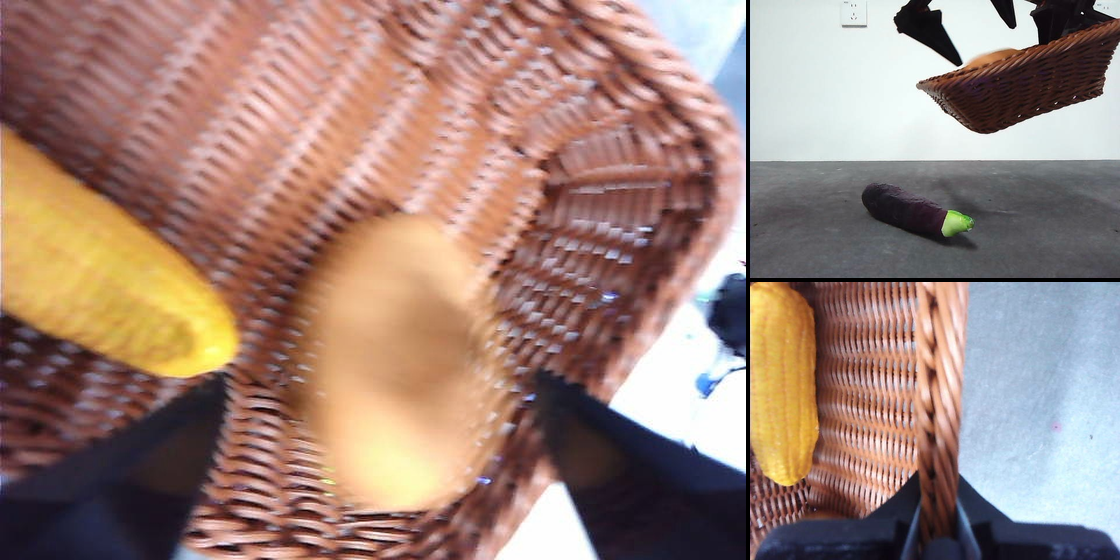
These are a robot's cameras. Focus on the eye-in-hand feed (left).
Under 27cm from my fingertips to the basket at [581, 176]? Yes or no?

Yes.

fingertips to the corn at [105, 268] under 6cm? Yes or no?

No.

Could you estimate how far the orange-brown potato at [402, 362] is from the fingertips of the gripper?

It measures 6.5cm.

